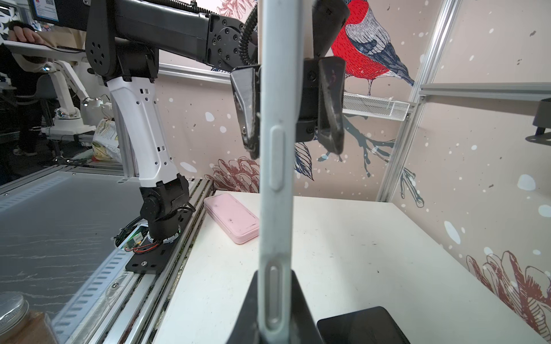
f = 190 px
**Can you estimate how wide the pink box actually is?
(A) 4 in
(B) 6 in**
A

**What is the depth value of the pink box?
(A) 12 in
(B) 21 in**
B

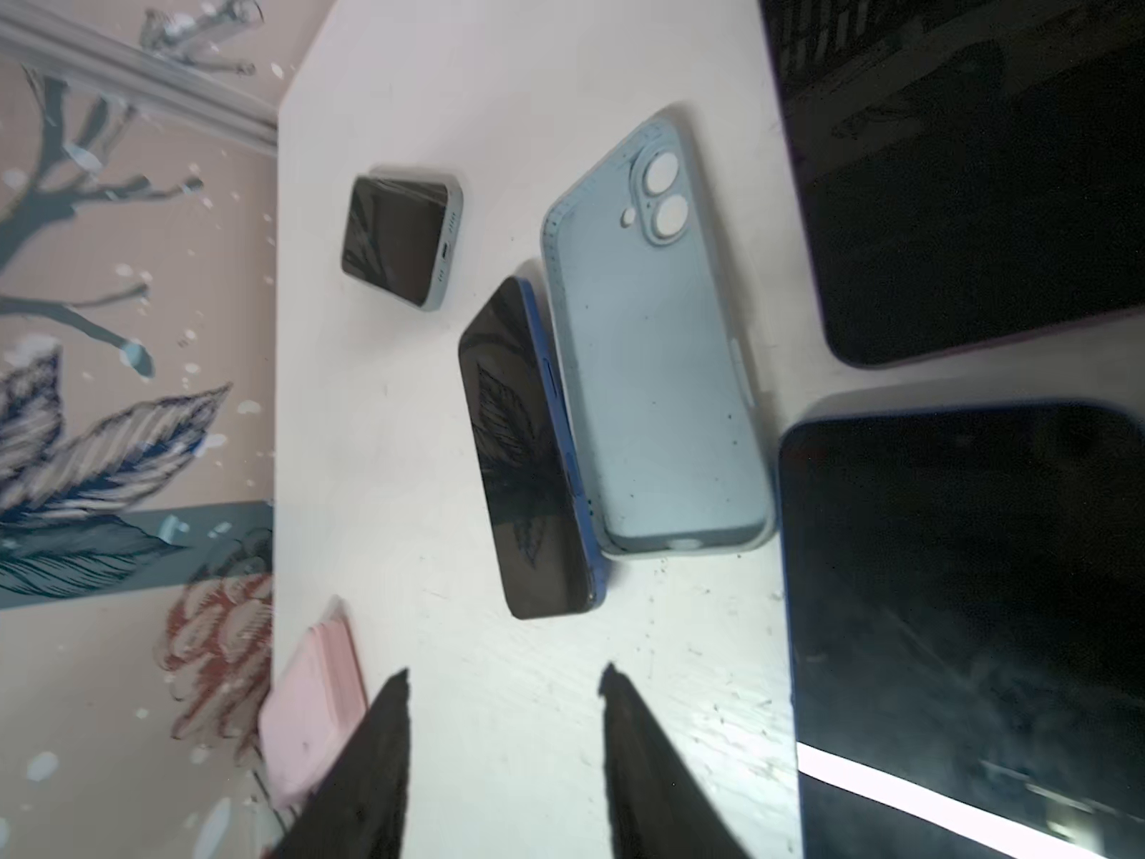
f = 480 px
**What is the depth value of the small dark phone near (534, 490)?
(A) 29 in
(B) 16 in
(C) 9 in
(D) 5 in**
C

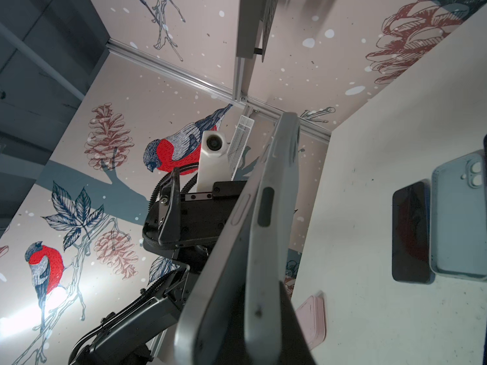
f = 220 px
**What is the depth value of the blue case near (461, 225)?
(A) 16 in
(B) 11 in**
B

